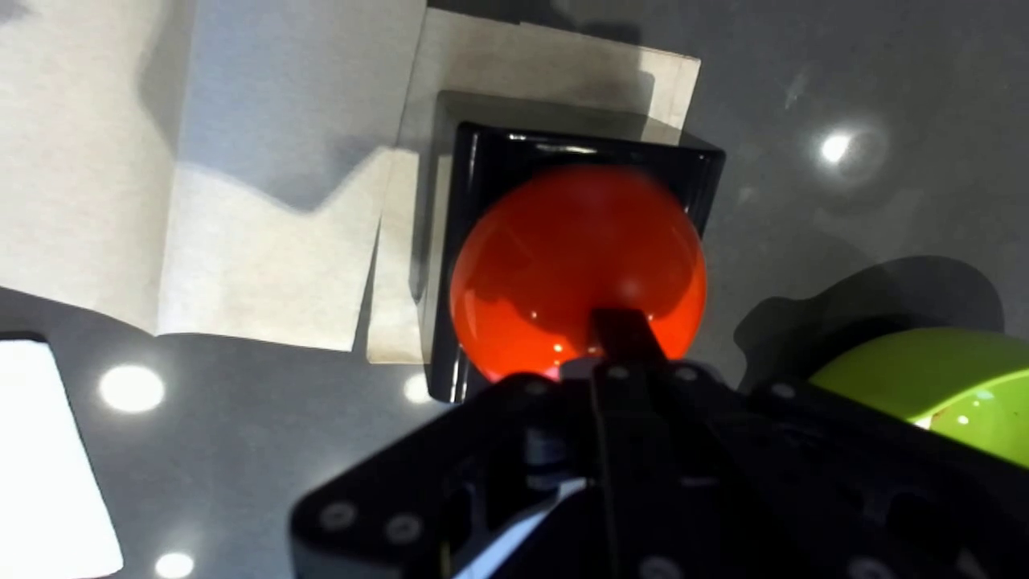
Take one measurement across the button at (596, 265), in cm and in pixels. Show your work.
Real size ≈ 8.1 cm
Endpoints: (448, 289), (702, 249)
Size in the image = √((702 - 448)² + (289 - 249)²) = 257 px
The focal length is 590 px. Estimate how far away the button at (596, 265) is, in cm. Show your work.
Distance = focal length · real size / size in the image = 590 · 8.1 / 257 = 18.6 cm
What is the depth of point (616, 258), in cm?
16.9
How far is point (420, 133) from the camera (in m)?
0.250
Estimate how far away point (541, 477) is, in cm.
12.4
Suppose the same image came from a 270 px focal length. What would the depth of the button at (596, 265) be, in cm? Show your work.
Distance = focal length · real size / size in the image = 270 · 8.1 / 257 = 8.5 cm
